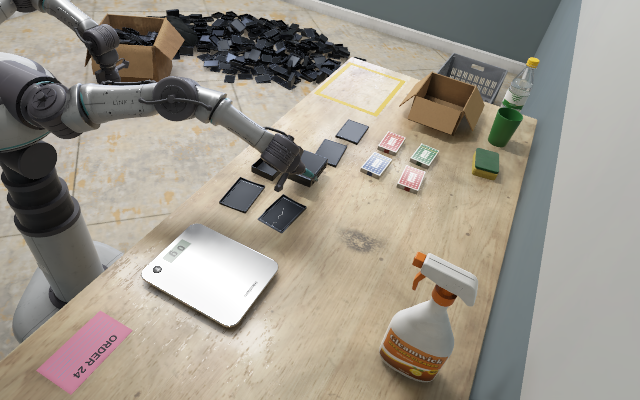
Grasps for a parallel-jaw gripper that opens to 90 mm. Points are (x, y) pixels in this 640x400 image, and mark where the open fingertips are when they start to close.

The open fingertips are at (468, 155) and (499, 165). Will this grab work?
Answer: Yes

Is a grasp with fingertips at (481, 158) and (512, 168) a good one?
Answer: No

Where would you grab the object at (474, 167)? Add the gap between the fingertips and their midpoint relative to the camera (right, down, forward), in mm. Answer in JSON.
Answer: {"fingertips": [[470, 160], [498, 176]], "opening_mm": 90, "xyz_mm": [459, -87, 1191]}

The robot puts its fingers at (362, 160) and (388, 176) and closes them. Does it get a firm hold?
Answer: Yes

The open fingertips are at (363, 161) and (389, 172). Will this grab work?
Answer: Yes

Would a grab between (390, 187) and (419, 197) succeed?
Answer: No

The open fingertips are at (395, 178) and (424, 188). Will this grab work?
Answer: Yes

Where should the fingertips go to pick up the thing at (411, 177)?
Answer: [[397, 175], [424, 186]]

